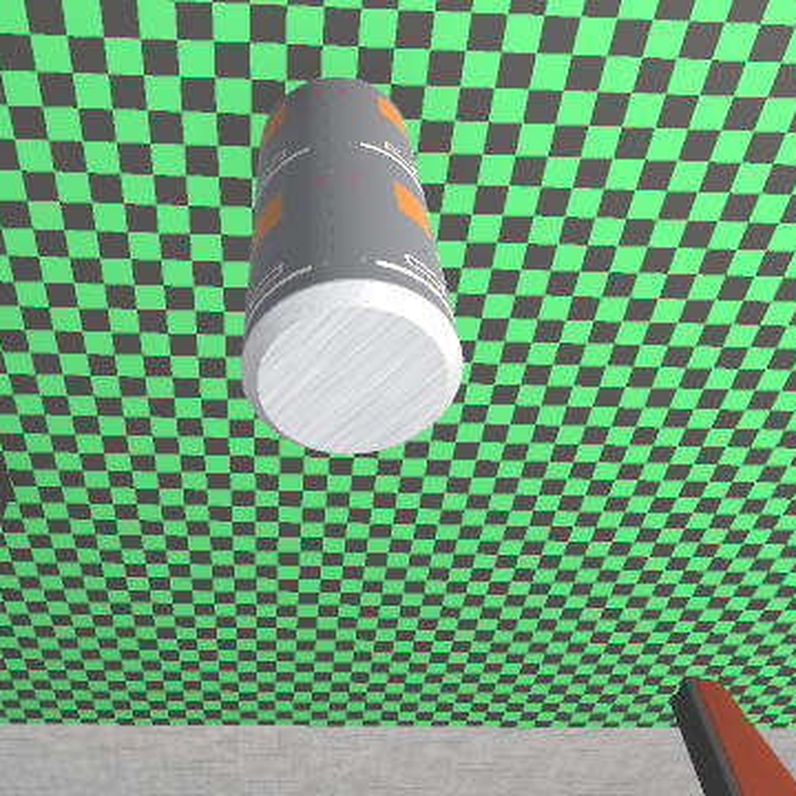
How far am I from the can near (346, 277), measured at the fingertips, in centimeters?
=> about 9.6 centimeters
Left of the end effector or right of it, where's the spot at pixel (794, 505)?
=> right
Which side would I find the spot at pixel (699, 100) on relative to my fingers, left or right?
=> right
Given the gripper's current pointing direction, how far ahead of the fingertips is the spot at pixel (699, 100), in centimeters?
=> about 22.2 centimeters
How far does the arm still need to advance before the fingertips are even with the spot at pixel (794, 505), in centimeters?
=> about 22.0 centimeters
